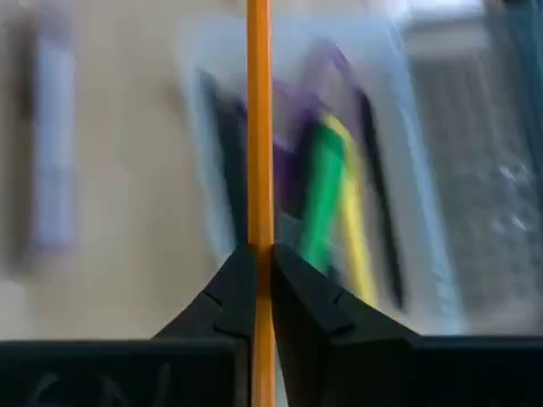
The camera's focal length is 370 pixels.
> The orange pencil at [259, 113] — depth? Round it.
~4 inches.
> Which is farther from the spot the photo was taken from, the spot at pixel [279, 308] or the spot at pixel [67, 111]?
The spot at pixel [67, 111].
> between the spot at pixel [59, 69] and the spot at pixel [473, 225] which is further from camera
The spot at pixel [473, 225].
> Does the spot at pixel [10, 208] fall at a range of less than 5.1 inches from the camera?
No.
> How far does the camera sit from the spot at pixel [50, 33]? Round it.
~7 inches.
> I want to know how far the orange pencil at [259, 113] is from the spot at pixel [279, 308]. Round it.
~2 inches.
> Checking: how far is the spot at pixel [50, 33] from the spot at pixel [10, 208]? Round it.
~4 inches.
